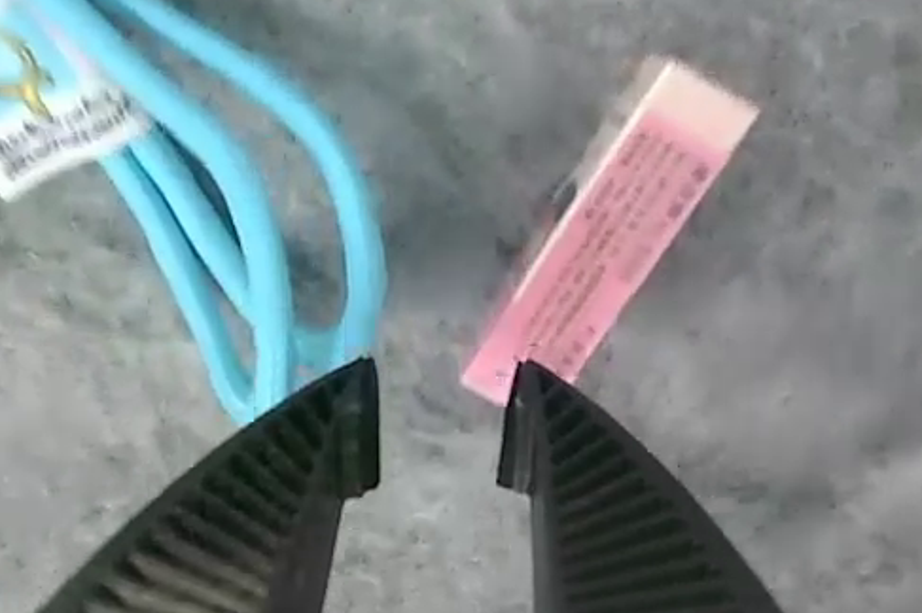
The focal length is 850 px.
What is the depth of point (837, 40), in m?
0.134
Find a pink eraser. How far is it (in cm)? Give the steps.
Pixel: (616, 246)
Opposite edges: (494, 403), (706, 78)
Span in the image = sqrt((706 - 494)^2 + (403 - 78)^2) = 388 px
Physical span: about 6.1 cm
Depth = focal length * physical span / span in the image = 850 * 6.1 / 388 = 13.4 cm
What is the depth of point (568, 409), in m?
0.118
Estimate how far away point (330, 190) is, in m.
0.132
